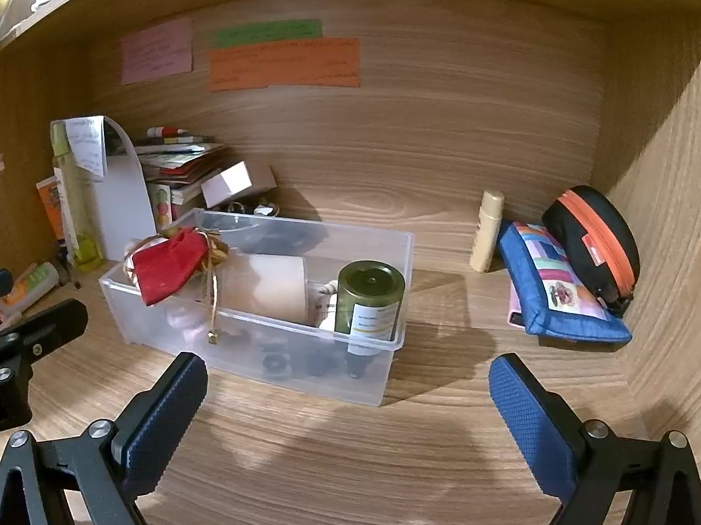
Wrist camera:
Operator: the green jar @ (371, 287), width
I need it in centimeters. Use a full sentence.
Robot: The true width of the green jar @ (371, 287) is 3.8 cm.
